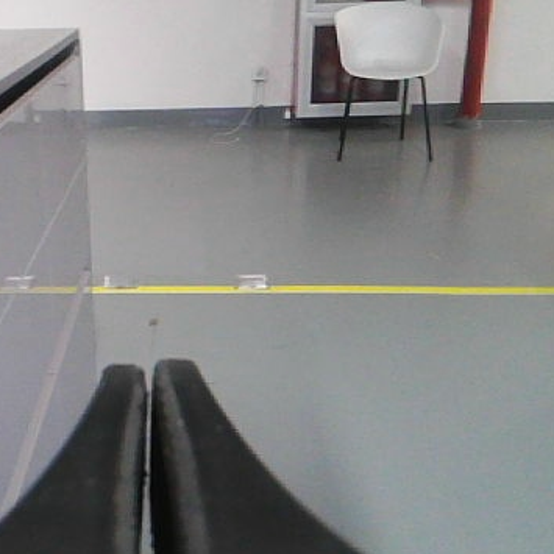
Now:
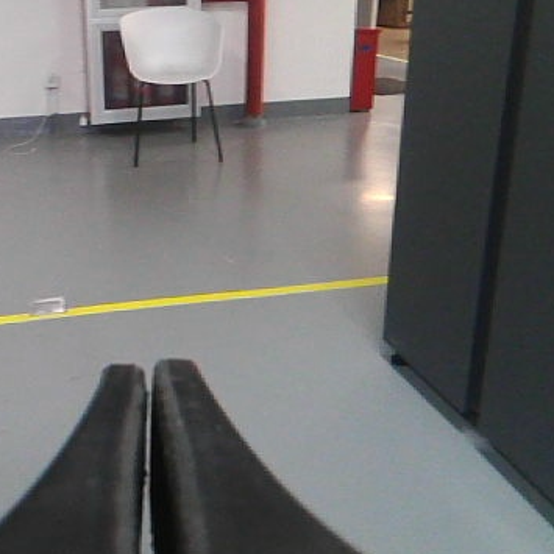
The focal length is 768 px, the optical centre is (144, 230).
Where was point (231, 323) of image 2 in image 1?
[435, 316]
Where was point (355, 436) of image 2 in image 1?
out of view
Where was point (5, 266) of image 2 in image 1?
[211, 243]
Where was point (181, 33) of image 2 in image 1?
[398, 29]
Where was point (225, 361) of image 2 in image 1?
[427, 350]
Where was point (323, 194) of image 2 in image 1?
[543, 200]
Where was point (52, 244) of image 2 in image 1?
[255, 227]
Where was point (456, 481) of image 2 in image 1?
out of view
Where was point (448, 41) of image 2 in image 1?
out of view
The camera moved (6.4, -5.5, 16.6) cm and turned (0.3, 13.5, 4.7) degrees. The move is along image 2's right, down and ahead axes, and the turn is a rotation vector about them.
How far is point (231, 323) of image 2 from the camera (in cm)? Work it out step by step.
Same point in image 1: (435, 316)
Lens distortion: small
With the camera's turn undone = (435, 316) rotated by (-0.3, -13.5, -4.7) degrees = (248, 299)
Parallax in y = 299 − 323 = -24 px
Pixels from centre = 299 − 230 = 69 px
Depth = (focal length × move down − pixels from centre × move ahead) ÷ parallax = (768 × (-5.5) − 69 × 16.6) ÷ (-24) = (-4224 − 1145.4) ÷ (-24) = -5369.4 ÷ (-24) = 223.7 cm
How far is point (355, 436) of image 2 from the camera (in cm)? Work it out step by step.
Same point in image 1: out of view, so can't triangulate
Depth ≈ 170.1 cm
